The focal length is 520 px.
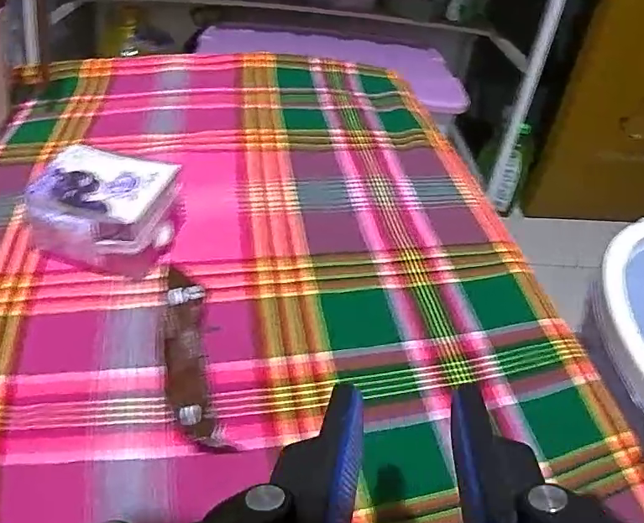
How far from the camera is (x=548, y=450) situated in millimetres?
194

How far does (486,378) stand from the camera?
0.222m

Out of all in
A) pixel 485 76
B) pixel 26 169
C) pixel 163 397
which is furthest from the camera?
pixel 485 76

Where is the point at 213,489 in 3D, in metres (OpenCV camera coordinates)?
(-0.042, 0.081, 0.172)

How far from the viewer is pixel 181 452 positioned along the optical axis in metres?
0.182

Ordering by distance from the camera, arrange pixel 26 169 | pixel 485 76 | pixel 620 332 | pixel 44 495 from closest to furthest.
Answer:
pixel 44 495 → pixel 620 332 → pixel 26 169 → pixel 485 76

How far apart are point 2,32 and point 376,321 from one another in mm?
336

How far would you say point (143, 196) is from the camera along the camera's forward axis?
23.5cm

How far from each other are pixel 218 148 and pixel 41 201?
140 mm

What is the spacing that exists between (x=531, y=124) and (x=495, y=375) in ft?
3.541

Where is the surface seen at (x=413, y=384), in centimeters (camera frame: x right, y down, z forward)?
(3.9, 5.3, 21.6)

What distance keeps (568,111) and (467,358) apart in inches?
39.49

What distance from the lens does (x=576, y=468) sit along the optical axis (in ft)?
0.611

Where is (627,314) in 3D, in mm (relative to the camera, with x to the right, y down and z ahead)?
(167, 30, 248)

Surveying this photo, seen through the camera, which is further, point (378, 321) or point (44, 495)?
point (378, 321)

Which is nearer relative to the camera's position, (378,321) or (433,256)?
(378,321)

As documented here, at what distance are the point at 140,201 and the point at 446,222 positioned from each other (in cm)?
17.7

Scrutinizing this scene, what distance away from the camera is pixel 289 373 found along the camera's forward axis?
21.5 cm

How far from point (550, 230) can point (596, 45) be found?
48.9 centimetres

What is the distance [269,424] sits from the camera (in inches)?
7.69

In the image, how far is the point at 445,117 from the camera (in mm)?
935

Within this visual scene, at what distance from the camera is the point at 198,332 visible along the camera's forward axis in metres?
0.204

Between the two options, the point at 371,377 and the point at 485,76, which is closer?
the point at 371,377
